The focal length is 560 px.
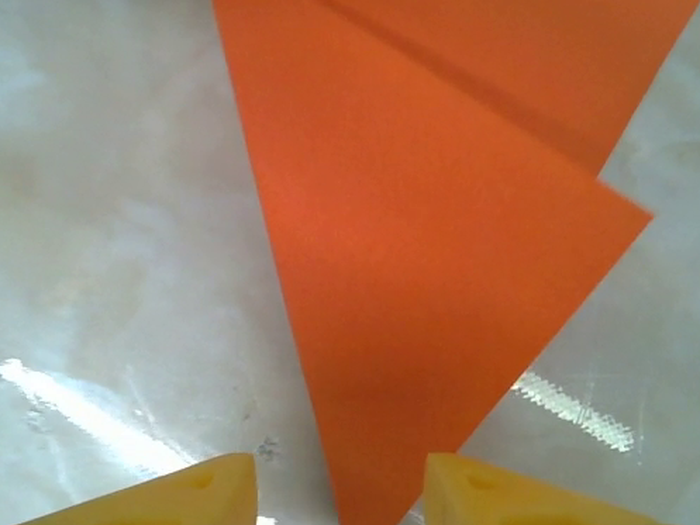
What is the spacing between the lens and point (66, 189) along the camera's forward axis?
0.127m

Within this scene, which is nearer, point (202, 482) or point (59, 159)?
point (202, 482)

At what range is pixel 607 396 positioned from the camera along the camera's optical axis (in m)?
0.126

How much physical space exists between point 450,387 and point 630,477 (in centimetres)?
5.7

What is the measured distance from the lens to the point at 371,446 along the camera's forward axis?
106 millimetres

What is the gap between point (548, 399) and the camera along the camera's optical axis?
126 mm

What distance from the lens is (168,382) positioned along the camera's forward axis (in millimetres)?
126

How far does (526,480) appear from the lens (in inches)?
3.06

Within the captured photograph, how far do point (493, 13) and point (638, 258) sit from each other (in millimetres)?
64

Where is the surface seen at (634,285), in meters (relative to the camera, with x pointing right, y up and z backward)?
(0.065, -0.005, -0.127)

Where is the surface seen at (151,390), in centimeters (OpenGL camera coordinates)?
(-4.6, -3.0, -12.6)

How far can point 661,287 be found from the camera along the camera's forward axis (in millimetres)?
127

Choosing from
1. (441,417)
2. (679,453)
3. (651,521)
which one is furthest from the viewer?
(679,453)

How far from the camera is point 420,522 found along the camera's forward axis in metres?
0.125

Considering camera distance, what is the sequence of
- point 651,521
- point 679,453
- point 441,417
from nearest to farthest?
point 651,521 → point 441,417 → point 679,453

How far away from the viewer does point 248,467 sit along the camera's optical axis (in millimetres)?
86

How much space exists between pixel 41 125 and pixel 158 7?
0.039 metres

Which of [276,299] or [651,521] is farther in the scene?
[276,299]

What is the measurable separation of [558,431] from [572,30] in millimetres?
91

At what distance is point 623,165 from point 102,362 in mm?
128

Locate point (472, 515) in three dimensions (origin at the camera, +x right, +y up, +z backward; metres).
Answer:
(0.015, -0.031, -0.068)

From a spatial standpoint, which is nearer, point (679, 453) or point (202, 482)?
point (202, 482)
